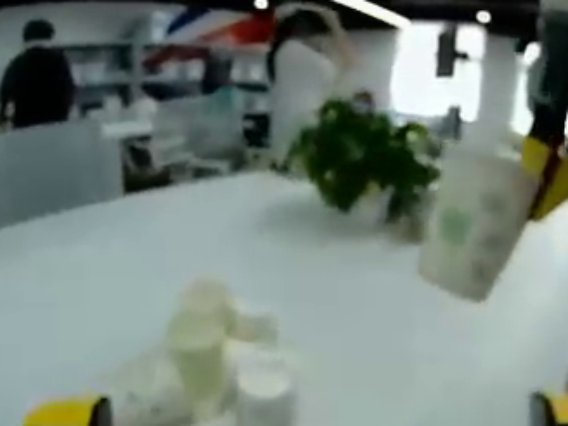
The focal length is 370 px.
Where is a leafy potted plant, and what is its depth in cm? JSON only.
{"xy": [355, 154], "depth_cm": 76.6}
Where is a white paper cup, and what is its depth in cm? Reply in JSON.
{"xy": [487, 193], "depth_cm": 18.5}
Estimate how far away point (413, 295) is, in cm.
64.1
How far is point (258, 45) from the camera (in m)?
5.553
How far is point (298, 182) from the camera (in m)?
1.309
